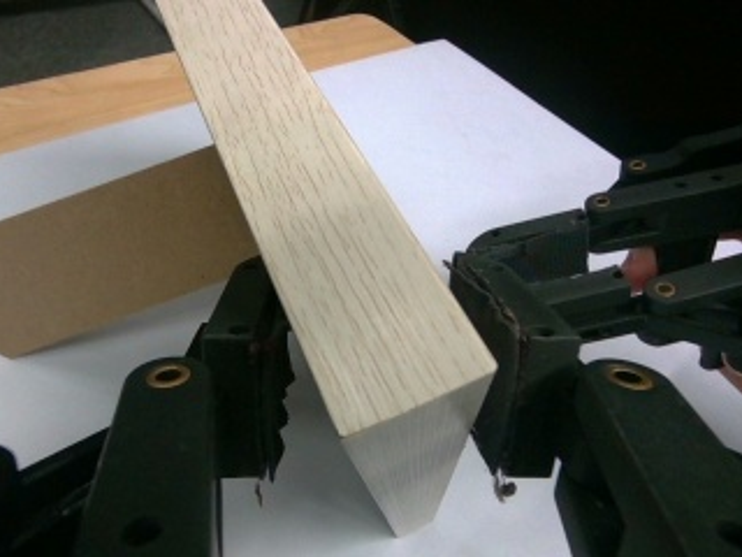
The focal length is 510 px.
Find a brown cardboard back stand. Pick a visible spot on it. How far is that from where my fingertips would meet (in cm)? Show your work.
Where the fingertips would meet: pixel (365, 312), depth: about 11.4 cm
Brown cardboard back stand: pixel (86, 268), depth: about 22.2 cm
Ahead = object depth - fingertip depth = 22.2 - 11.4 = 10.8 cm
Right of the fingertips: about -11.4 cm
Down from the fingertips: about -1.2 cm
Straight-line distance = sqrt(ahead^2 + right^2 + down^2) = sqrt(10.8^2 + (-11.4)^2 + (-1.2)^2) = 15.7 cm
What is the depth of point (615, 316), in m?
0.149
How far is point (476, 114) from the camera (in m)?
0.453
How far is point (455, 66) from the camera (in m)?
0.503
